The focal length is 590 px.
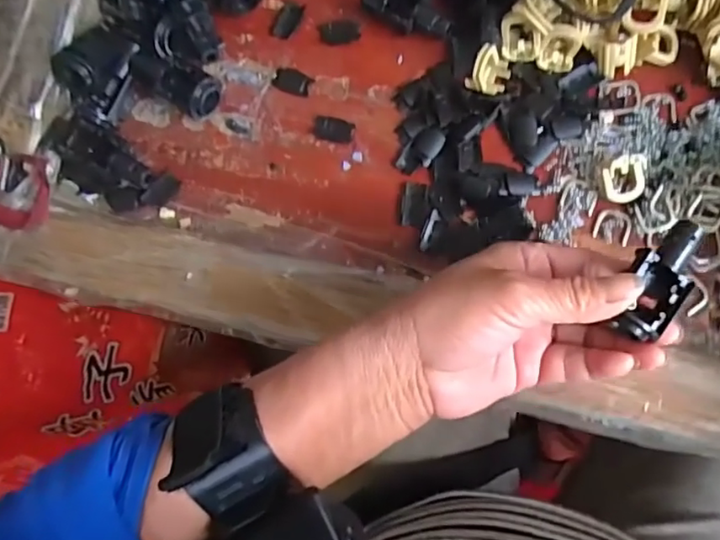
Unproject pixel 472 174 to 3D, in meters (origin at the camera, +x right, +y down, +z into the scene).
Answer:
(0.062, -0.053, 0.318)

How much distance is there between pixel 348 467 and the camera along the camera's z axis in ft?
0.819

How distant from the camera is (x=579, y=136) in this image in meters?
0.316

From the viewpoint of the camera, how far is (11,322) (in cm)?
66.8

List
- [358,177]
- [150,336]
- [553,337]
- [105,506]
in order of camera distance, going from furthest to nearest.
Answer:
[150,336], [358,177], [553,337], [105,506]

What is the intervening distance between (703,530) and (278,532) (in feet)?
0.969

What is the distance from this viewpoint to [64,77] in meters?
0.350

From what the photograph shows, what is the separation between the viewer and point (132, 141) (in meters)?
0.368

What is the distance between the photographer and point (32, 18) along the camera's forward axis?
357 millimetres

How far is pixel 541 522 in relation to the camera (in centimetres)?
32.5

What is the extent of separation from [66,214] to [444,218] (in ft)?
0.712

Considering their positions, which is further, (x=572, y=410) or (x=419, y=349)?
(x=572, y=410)

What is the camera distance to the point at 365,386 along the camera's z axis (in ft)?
0.771

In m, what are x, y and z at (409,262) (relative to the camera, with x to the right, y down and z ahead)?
(0.028, -0.004, 0.325)

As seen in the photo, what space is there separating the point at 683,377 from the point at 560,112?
0.155 metres

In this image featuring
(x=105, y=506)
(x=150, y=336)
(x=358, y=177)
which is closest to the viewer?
(x=105, y=506)

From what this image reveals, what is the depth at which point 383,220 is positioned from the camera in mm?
331

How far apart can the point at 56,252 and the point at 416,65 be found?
23.3cm

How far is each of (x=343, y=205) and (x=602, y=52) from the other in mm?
166

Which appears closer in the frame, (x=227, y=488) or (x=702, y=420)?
(x=227, y=488)

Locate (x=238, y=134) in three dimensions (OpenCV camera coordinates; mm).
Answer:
(-72, -82, 358)

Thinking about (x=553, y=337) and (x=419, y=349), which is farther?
(x=553, y=337)

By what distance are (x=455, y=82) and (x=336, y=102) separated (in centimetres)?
7.1
